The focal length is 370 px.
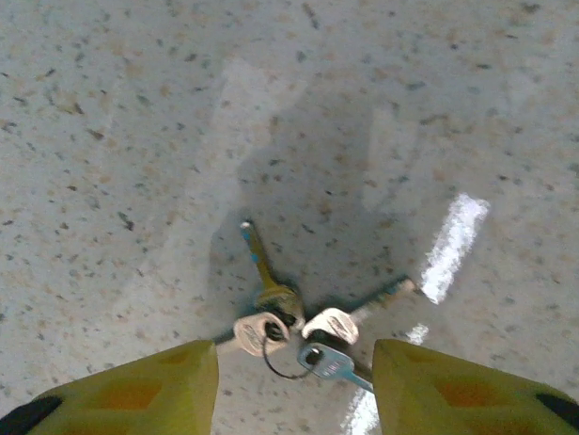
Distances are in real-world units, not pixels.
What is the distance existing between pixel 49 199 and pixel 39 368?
2.38 inches

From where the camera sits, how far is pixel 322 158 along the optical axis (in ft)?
0.34

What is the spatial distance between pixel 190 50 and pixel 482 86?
0.08 m

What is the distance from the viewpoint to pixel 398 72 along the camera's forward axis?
0.318 ft

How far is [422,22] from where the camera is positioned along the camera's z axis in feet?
0.31

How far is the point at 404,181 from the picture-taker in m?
0.10

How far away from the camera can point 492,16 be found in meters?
0.09

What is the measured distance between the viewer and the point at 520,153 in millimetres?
99

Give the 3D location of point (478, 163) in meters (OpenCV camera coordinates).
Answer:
(0.052, -0.015, 0.100)

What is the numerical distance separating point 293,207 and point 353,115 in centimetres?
3.0

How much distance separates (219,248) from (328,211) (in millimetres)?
34

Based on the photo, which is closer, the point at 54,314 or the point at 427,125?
the point at 427,125

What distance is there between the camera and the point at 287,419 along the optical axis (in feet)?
0.40

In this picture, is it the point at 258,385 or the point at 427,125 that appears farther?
the point at 258,385

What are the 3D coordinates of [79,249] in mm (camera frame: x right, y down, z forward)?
(-66, 10, 114)

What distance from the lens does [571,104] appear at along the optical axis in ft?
0.31

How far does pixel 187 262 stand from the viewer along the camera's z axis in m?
0.11

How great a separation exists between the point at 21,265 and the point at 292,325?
0.293ft

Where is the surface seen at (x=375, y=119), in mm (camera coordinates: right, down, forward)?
(23, -27, 100)

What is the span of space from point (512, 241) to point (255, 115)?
0.265 ft
